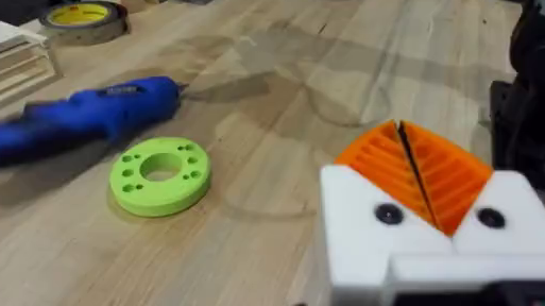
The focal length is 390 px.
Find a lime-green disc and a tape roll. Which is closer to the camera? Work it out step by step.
Lime-green disc: at (151, 199), depth: about 33.0 cm
Tape roll: at (82, 23), depth: about 55.0 cm
Compare the depths: 33.0 < 55.0
Closer: lime-green disc
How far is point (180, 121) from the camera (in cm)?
44.3
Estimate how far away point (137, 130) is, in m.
0.424
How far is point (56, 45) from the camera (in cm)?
55.7
